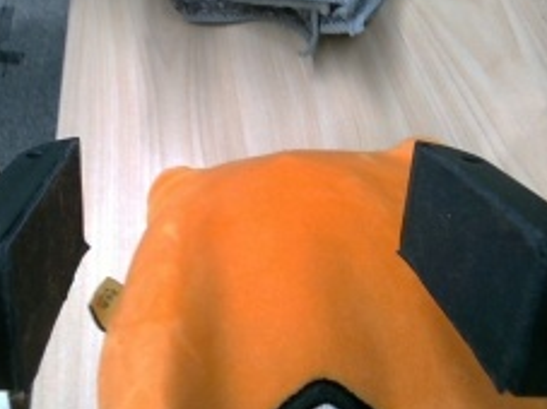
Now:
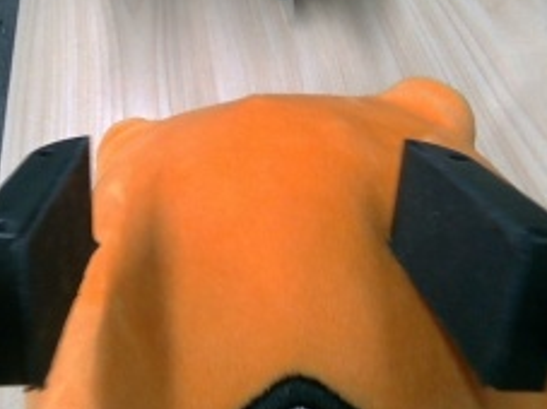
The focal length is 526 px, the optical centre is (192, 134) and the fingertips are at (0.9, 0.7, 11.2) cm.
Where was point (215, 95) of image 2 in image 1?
[243, 141]
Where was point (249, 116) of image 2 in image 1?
[280, 170]
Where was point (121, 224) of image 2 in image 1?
[178, 260]
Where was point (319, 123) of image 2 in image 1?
[340, 178]
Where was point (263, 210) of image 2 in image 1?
[296, 250]
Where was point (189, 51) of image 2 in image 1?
[218, 101]
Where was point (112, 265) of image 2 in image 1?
[171, 293]
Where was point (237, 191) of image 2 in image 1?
[273, 235]
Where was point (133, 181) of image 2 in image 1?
[185, 224]
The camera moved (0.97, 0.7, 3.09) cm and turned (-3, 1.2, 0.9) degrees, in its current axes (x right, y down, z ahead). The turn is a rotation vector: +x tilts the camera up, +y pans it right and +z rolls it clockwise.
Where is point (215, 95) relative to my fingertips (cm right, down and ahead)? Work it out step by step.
Same point in image 1: (243, 141)
Lens distortion: small
Without the rotation = (243, 141) rotated by (3, -1.2, -0.9) degrees = (232, 113)
Disparity in y = 113 − 95 = 18 px
Pixels from centre = 113 − 134 = -21 px
Depth = (focal length × move down − pixels from centre × move ahead) / disparity = (526 × 0.7 − (-21) × 3.09) / 18 = (368.2 − (-64.89)) / 18 = 433.09 / 18 = 24.1 cm
Right of the camera = (x − centre x) × depth / focal length = (215 − 192) × 24.1 / 526 = 1.1 cm
Down from the camera = (y − centre y) × depth / focal length = (95 − 134) × 24.1 / 526 = -1.8 cm
From the fingertips = (right, down, depth) − fingertips = (1.1, -1.8, 24.1) − (0.9, 0.7, 11.2) = (0.2, -2.5, 12.9) cm
If I closed now, would that point be between the fingertips? no
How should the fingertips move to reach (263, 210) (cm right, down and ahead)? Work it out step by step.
Same point in image 1: (296, 250)
Lens distortion: small
Without the rotation = (296, 250) rotated by (3, -1.2, -0.9) degrees = (285, 219)
Disparity in x = 285 − 263 = 22 px
Pixels from centre = 285 − 192 = 93 px
Depth = (focal length × move right − pixels from centre × move ahead) / disparity = (526 × 0.97 − 93 × 3.09) / 22 = (510.22 − 287.37) / 22 = 222.85 / 22 = 10.1 cm
Right of the camera = (x − centre x) × depth / focal length = (263 − 192) × 10.1 / 526 = 1.4 cm
Down from the camera = (y − centre y) × depth / focal length = (210 − 134) × 10.1 / 526 = 1.5 cm
From the fingertips = (right, down, depth) − fingertips = (1.4, 1.5, 10.1) − (0.9, 0.7, 11.2) = (0.5, 0.8, -1.1) cm
If I closed now, would that point be between the fingertips? yes
